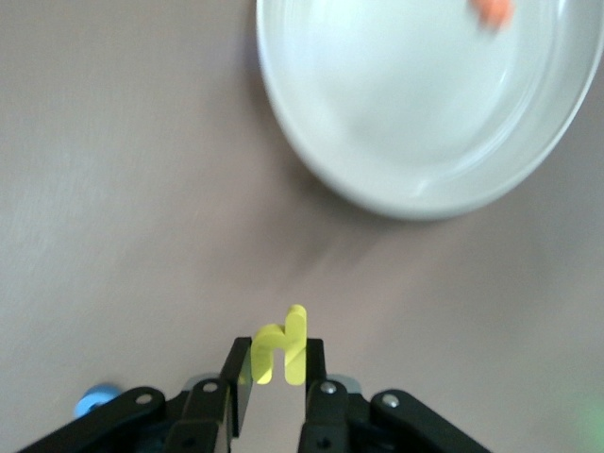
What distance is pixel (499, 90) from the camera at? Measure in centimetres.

Approximately 22.6 cm

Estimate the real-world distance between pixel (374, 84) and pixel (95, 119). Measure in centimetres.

Approximately 15.3 cm

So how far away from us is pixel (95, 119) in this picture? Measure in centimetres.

Approximately 18.9 cm

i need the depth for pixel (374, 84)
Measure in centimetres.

Approximately 21.0 cm

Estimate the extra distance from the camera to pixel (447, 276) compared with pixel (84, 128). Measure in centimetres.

Approximately 7.1 cm

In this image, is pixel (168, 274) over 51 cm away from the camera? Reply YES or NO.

NO

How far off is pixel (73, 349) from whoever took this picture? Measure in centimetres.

Approximately 21.9 cm

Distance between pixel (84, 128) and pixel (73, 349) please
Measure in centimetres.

Approximately 13.1 cm

